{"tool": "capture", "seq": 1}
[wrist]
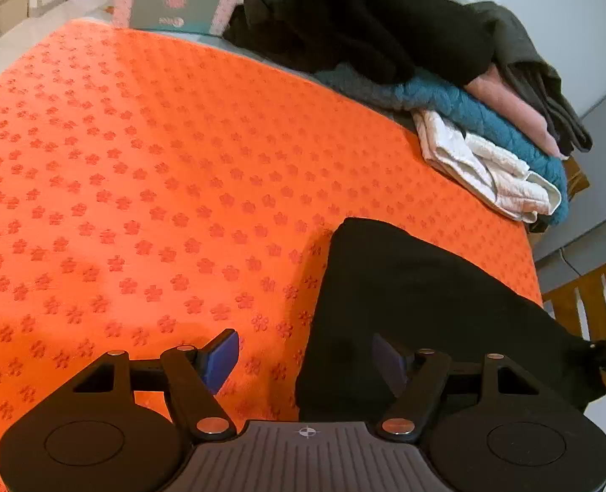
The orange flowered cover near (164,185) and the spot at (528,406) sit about 243mm from each other.
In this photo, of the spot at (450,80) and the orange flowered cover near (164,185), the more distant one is the spot at (450,80).
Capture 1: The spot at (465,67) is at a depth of 298mm.
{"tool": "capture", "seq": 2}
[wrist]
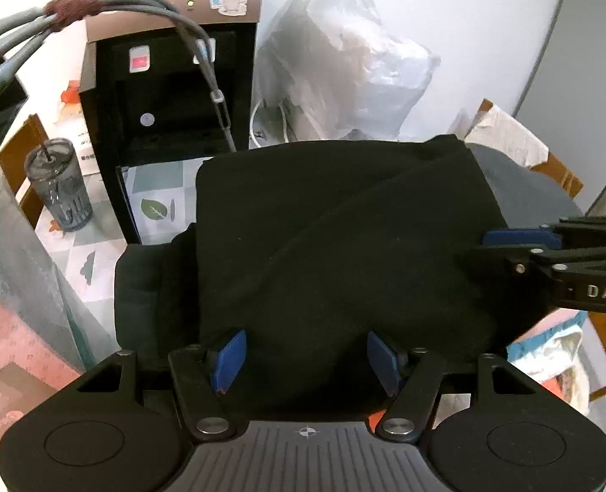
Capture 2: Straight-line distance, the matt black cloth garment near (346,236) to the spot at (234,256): 59mm.
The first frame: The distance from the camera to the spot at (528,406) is 55mm.
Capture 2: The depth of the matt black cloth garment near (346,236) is 164mm.
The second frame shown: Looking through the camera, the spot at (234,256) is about 160mm away.
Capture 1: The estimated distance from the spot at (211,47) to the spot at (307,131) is 175mm.
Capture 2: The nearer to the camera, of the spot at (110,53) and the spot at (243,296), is the spot at (243,296).
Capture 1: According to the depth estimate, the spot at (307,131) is 312mm from the camera.
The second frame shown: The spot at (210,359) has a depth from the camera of 95mm.
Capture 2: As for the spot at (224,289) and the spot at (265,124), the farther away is the spot at (265,124).
